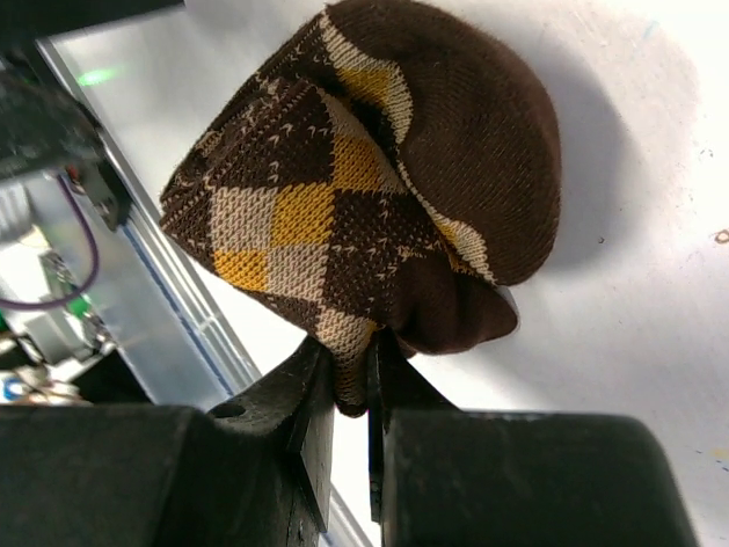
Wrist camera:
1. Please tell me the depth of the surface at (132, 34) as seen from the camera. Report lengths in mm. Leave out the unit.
213
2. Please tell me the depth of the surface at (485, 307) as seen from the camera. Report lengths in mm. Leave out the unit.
118
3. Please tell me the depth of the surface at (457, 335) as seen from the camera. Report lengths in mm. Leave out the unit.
120
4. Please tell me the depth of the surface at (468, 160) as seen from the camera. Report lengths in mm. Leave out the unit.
90
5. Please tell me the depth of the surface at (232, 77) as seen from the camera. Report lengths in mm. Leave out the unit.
172
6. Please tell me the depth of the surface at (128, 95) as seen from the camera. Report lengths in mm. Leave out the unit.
251
